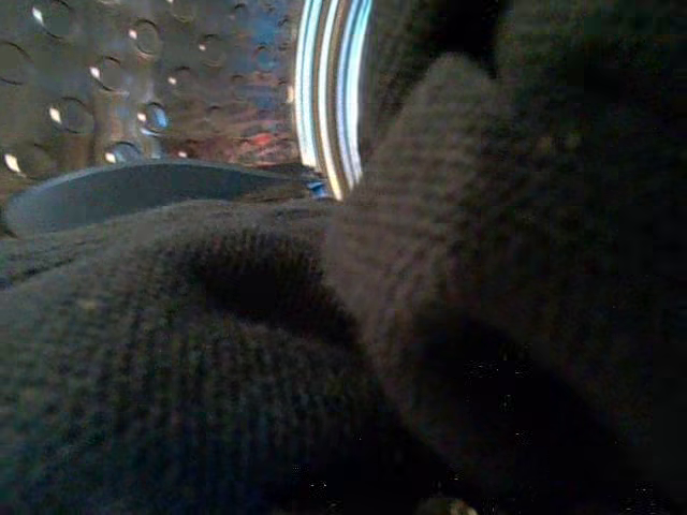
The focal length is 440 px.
Q1. How far back from the lens is pixel (640, 136)? (Unit: mm)
A1. 57

Q2. what depth is pixel (427, 240) at
(Unit: mm)
A2. 66

Q3. Estimate the real-world distance between pixel (640, 136) and pixel (427, 240). (Unit: mm)
A3. 31

Q4. Along the viewing direction, how far away is pixel (443, 220)? (Unit: mm)
A4. 65

Q5. Let me know the depth of pixel (413, 214). (Unit: mm)
A5. 68

Q6. Pixel (568, 347) is how far from pixel (413, 214)? (Unit: mm)
A6. 29

Q7. Report the depth value at pixel (63, 350). (Unit: mm)
A7. 62

Q8. Range to pixel (403, 281)? (Unit: mm)
A8. 67

